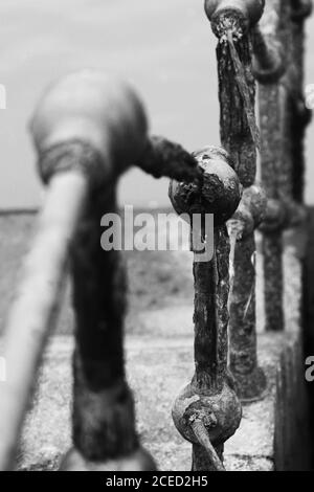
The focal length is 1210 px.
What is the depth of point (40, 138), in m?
1.03
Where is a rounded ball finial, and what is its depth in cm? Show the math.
Position in the image: (210, 187)
Edge pixels: (191, 214), (229, 159)
Size in pixels = sqrt((229 - 191)**2 + (214 - 159)**2) = 67 px
Real size ~ 7.6 cm
Distance from the camera = focal length * real size / size in pixels = 1210 * 7.6 / 67 = 137.3 cm
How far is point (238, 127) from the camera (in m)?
1.89
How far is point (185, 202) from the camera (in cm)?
139.3
